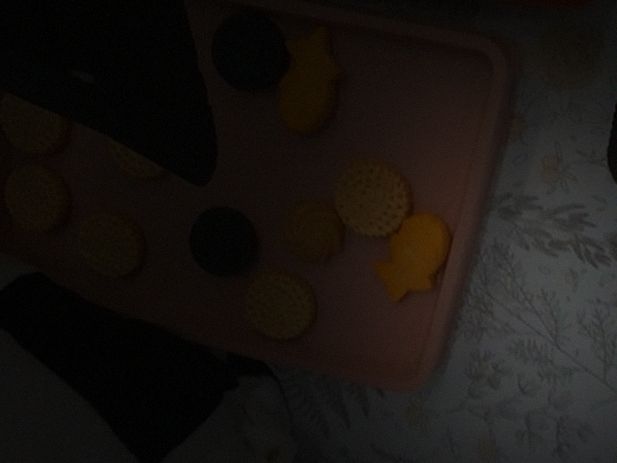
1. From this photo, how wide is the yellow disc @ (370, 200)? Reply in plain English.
The real width of the yellow disc @ (370, 200) is roughly 4.7 centimetres.
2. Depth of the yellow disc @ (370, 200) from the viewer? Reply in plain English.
The range from the camera to the yellow disc @ (370, 200) is 41.8 centimetres.
